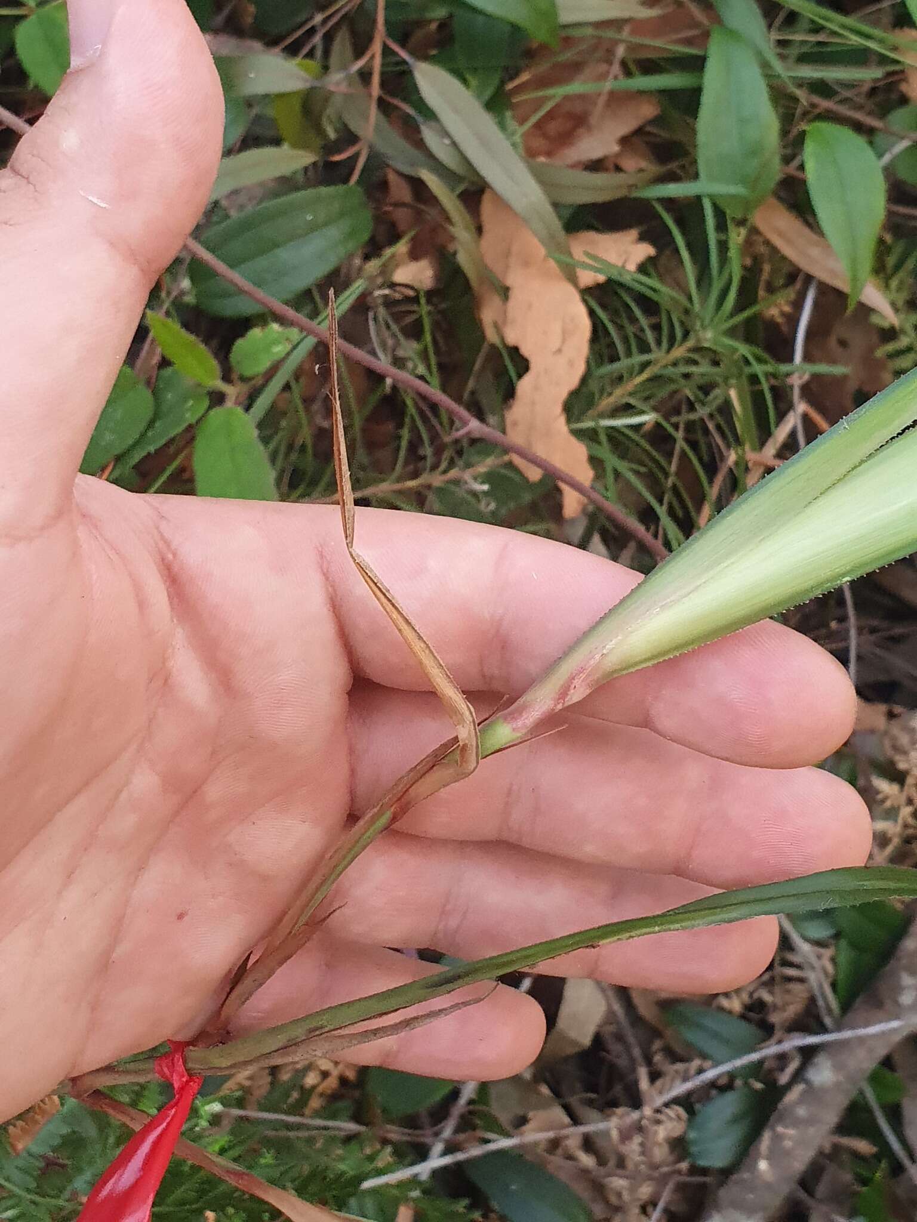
Q1. Does the dead leaf fragment at <544, 330> fit in 0.054 m of space side to side? (Y/N)
A1. Y

Q2. More than 0.03 m wide: is that true of the dark green leaf at <736, 123>? (Y/N)
A2. N

Q3. please estimate depth for the dried brown leaf at <387, 599>
I need it in metres.
A3. 0.178 m

Q4. What is the longest measurement of the twig at <659, 1104> in metres?
A4. 0.116 m

